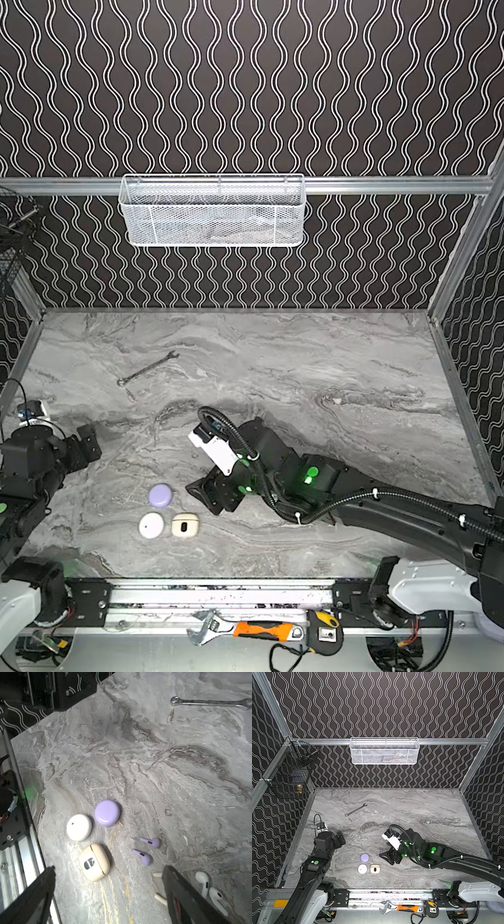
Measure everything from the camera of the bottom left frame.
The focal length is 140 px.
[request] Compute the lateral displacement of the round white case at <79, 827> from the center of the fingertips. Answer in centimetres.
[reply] 5.5 cm left or so.
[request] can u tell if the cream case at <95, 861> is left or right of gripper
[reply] Left, as far as I can tell.
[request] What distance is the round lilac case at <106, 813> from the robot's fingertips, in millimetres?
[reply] Estimated at 174 mm.
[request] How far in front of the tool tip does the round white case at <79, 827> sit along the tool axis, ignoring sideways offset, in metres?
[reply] 0.152 m more.
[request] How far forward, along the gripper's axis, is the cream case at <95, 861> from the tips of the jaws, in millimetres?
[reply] 100 mm more.
